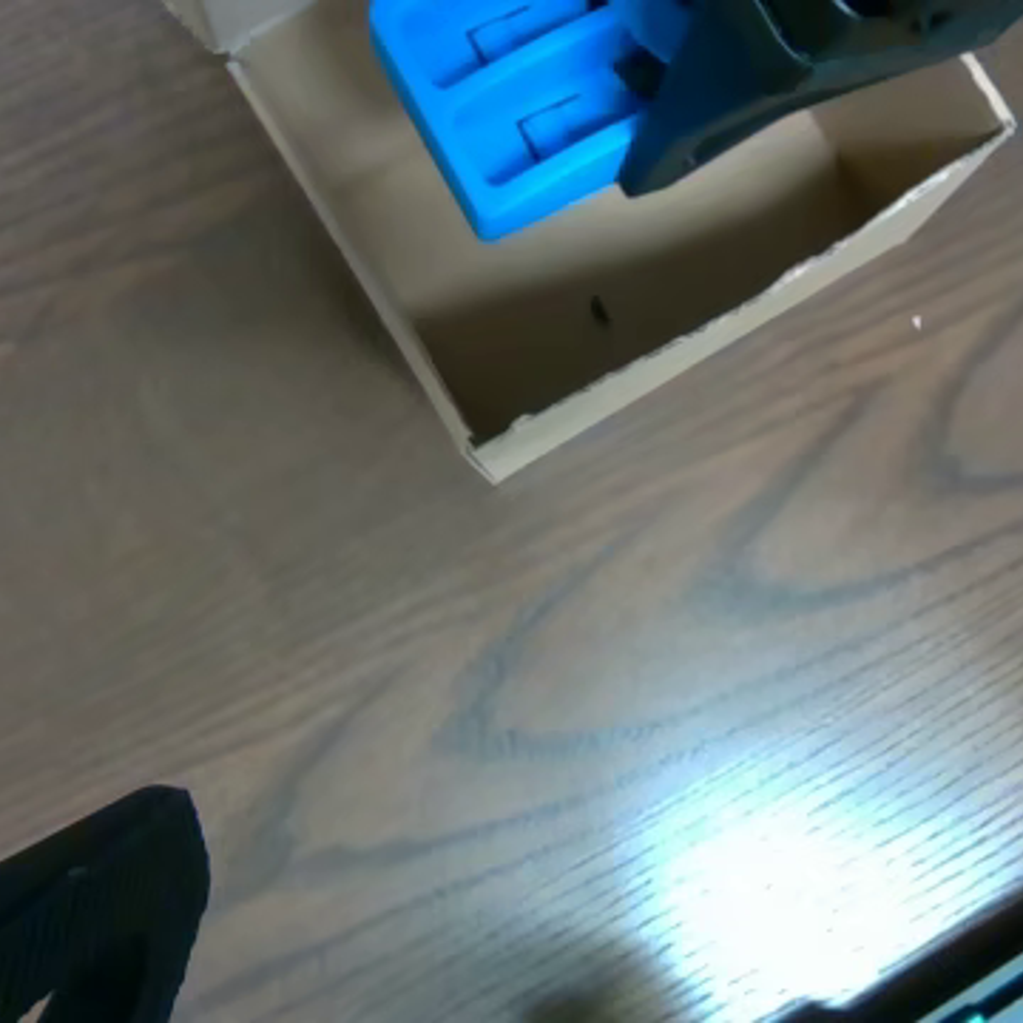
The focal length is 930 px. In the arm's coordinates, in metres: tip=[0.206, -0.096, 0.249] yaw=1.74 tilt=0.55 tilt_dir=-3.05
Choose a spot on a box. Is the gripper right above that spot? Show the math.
Box: at (547, 322)
Spot straight below the gripper: (581, 665)
Error right in the image ≈ -0.015 m
Error up in the image ≈ 0.133 m
Image right, in the arm's axes = (cos(yaw), sin(yaw)) = (cos(1.74), sin(1.74)) = (-0.168, 0.986)
Image up, in the arm's axes = (-sin(yaw), cos(yaw)) = (-0.986, -0.168)
Move = error right × image right + error up × image up = -0.015 × (-0.168, 0.986) + 0.133 × (-0.986, -0.168) = (-0.129, -0.037) m
Goal = tip + move = (0.206, -0.096) + (-0.129, -0.037) = (0.077, -0.133) m
Length of the move = √((-0.129)² + (-0.037)²) = 0.134 m
Lined up (within 0.02 m)? 0.134 ≥ 0.02, so no
